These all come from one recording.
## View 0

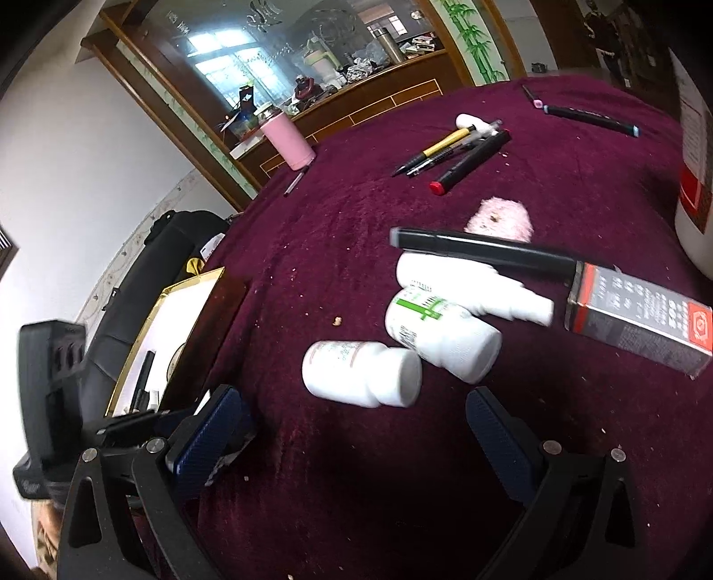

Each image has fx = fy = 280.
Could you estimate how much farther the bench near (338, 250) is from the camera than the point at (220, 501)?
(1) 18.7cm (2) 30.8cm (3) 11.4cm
(3) 11.4cm

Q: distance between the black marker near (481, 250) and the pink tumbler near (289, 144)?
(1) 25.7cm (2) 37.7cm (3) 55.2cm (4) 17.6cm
(3) 55.2cm

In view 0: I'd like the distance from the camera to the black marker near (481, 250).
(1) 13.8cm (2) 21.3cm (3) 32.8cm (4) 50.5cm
(1) 13.8cm

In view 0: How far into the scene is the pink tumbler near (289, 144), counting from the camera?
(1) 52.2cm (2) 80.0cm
(1) 52.2cm

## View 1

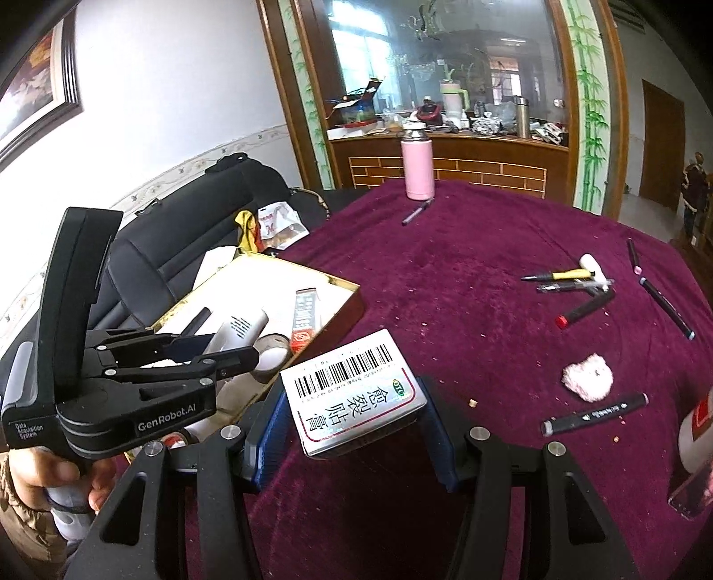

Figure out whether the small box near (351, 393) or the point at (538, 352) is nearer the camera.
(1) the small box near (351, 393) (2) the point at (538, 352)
(1) the small box near (351, 393)

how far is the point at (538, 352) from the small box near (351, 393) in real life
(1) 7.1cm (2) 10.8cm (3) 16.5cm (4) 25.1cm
(4) 25.1cm

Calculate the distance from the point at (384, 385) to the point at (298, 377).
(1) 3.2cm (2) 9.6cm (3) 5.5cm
(1) 3.2cm

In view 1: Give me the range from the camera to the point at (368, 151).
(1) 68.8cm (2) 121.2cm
(2) 121.2cm

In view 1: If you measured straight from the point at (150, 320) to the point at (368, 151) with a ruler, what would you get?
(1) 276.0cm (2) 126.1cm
(2) 126.1cm

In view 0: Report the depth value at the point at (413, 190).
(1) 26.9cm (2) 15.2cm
(1) 26.9cm

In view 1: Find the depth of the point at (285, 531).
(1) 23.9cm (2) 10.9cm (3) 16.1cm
(3) 16.1cm

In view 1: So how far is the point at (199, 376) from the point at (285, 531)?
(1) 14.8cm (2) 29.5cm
(1) 14.8cm

